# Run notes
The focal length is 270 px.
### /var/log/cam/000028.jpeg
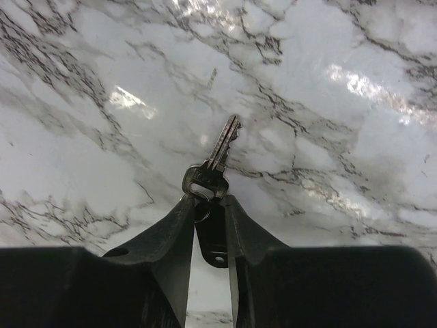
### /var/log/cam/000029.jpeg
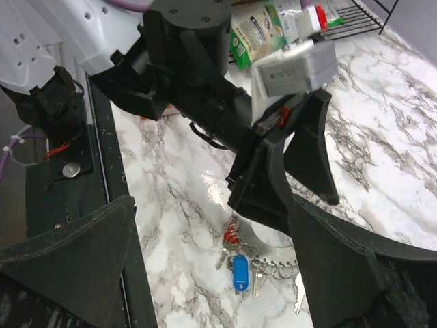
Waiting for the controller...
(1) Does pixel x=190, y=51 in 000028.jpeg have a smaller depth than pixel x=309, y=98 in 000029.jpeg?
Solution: yes
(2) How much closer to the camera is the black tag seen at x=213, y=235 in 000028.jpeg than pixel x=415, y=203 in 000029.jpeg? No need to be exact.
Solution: 28 cm
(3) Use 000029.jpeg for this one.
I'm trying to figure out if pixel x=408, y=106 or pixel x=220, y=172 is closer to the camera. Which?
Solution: pixel x=220, y=172
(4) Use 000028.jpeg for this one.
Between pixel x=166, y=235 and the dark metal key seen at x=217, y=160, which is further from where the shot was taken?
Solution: the dark metal key seen at x=217, y=160
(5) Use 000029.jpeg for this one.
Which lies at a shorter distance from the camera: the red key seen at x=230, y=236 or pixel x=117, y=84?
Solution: pixel x=117, y=84
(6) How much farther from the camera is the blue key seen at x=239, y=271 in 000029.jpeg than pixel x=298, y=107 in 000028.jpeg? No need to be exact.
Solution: 25 cm
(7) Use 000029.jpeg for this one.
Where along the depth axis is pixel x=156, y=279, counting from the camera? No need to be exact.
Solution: 38 cm
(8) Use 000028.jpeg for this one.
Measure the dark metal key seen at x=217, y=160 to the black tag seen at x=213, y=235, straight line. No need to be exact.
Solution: 5 cm
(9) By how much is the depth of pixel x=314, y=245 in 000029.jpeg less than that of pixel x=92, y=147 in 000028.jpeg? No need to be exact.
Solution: 5 cm
